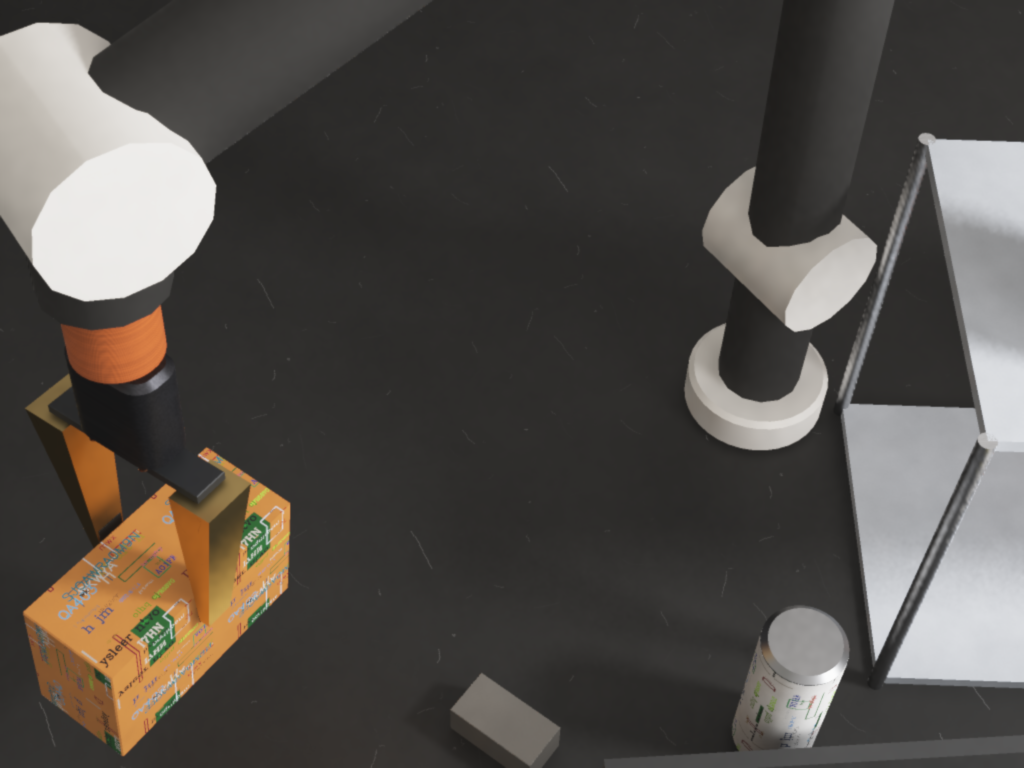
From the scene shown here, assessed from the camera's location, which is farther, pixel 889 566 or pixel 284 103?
pixel 889 566

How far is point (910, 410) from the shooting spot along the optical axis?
1141 mm

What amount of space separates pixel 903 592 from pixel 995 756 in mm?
162

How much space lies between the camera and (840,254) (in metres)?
0.975

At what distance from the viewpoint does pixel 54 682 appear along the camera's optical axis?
83.4cm

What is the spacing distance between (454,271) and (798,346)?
1.021 feet

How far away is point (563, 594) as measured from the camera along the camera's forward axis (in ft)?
3.440

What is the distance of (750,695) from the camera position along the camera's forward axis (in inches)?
36.21

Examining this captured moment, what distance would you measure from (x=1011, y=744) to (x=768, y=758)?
150 millimetres

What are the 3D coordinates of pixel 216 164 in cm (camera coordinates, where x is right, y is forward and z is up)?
(-26.1, 130.7, 19.4)

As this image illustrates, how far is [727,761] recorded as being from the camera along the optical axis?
89.5 cm

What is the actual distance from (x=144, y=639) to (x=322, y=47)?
0.349 meters

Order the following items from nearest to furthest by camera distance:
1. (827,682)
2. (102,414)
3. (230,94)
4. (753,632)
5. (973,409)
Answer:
(230,94), (102,414), (827,682), (753,632), (973,409)

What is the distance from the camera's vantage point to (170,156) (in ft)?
1.951

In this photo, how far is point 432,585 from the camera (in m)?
1.051

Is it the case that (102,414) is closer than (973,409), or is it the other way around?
(102,414)

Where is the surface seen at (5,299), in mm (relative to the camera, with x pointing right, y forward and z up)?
(-414, 1208, 69)
